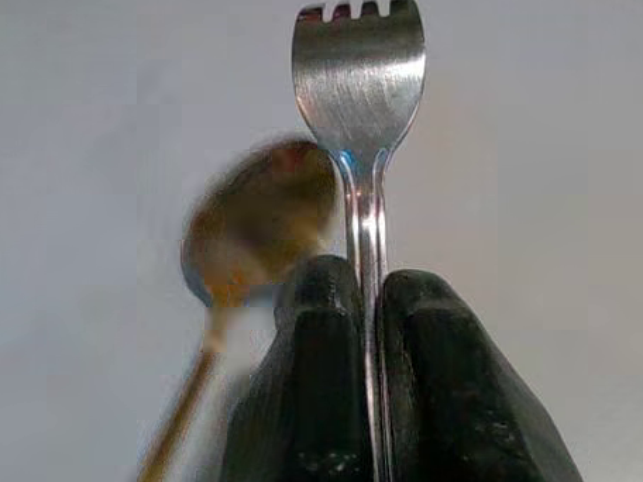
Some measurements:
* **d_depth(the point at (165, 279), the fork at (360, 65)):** 1.5 inches
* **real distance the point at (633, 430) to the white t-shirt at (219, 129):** Not in this picture
